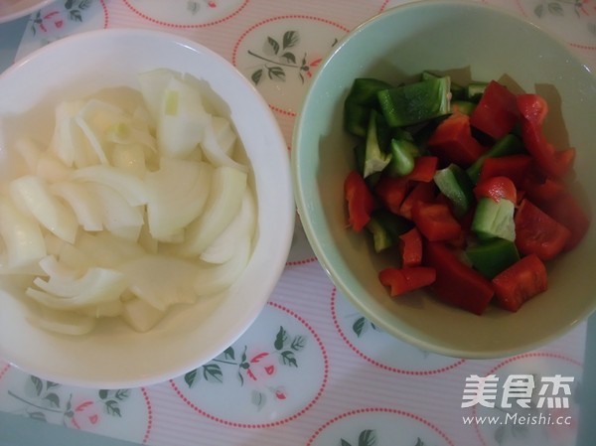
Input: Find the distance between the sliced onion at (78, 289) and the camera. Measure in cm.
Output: ~36.2 cm.
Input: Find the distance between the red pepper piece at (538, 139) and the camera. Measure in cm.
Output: ~36.7 cm.
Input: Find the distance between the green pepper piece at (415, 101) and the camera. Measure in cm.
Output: ~37.0 cm.
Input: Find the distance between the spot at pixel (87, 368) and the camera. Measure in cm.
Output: ~35.7 cm.
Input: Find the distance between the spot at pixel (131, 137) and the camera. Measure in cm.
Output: ~38.1 cm.
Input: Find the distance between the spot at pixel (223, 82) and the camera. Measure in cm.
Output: ~38.2 cm.
